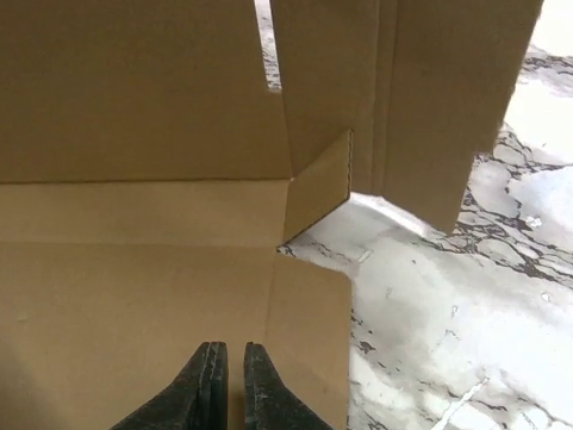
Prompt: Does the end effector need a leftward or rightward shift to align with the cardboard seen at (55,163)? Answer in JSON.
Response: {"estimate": "left"}

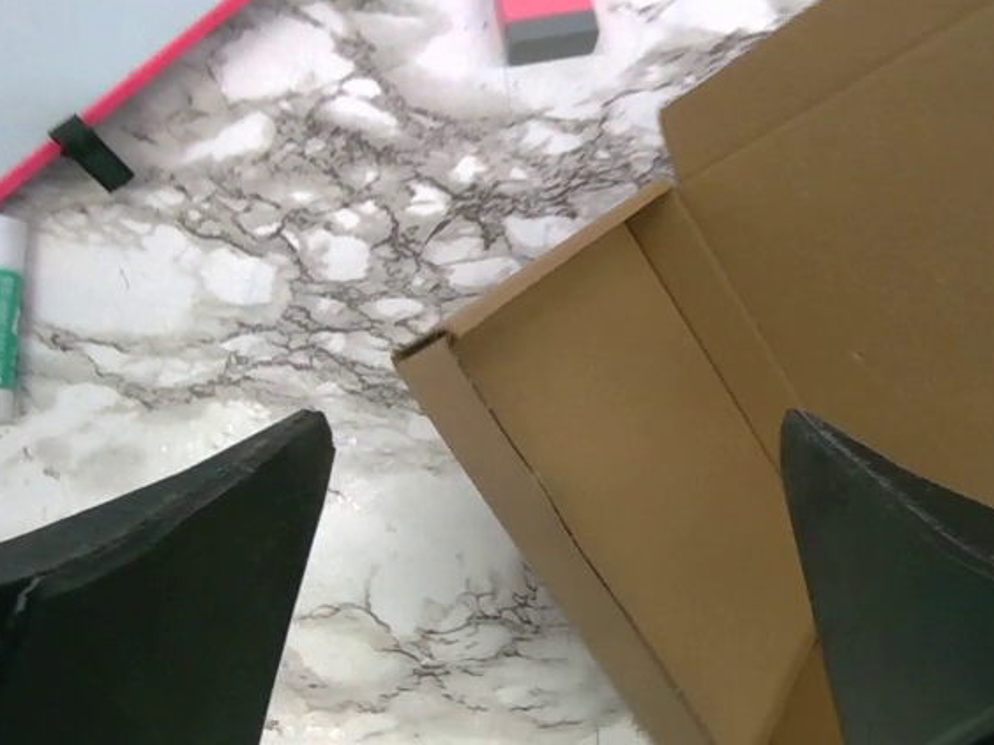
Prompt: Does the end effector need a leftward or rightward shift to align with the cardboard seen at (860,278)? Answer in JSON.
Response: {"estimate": "right"}

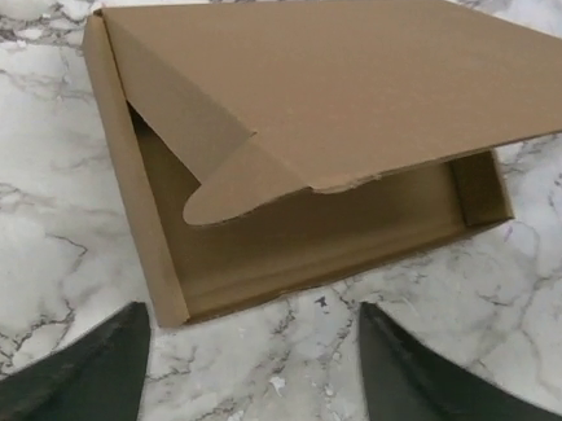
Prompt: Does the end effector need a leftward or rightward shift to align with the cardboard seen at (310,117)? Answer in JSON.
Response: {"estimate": "right"}

